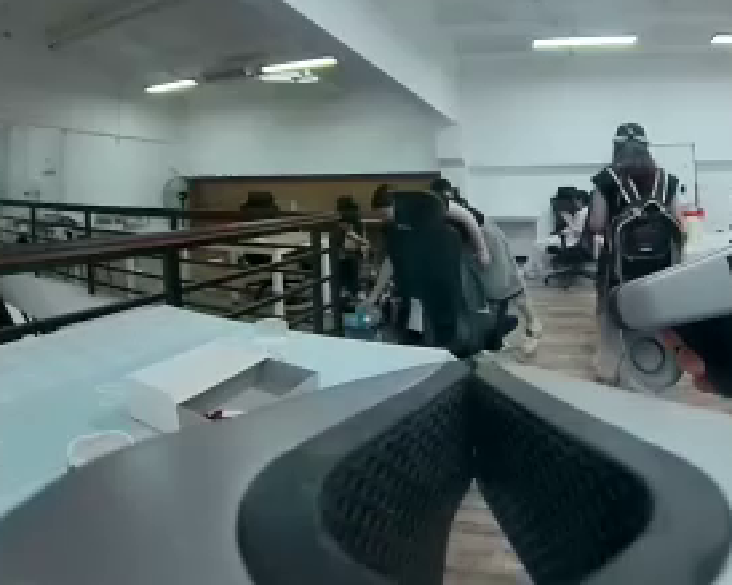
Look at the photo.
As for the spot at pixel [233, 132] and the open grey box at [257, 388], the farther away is the spot at pixel [233, 132].
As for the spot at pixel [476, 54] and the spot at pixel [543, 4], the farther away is the spot at pixel [476, 54].
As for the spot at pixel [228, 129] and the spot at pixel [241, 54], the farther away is the spot at pixel [228, 129].
